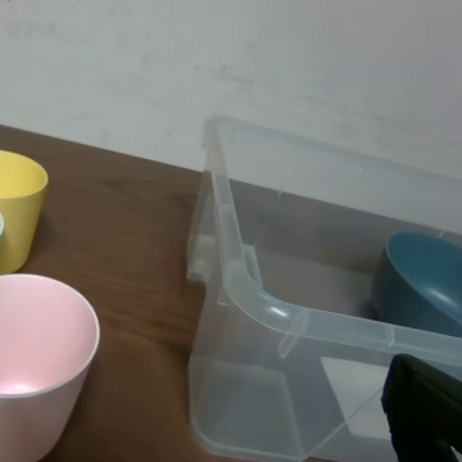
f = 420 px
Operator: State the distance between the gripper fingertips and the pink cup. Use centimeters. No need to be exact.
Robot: Approximately 17 cm
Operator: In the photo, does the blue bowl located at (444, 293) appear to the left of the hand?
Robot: No
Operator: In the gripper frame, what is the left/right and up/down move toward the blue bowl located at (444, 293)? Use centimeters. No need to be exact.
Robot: Right by 28 cm, down by 18 cm
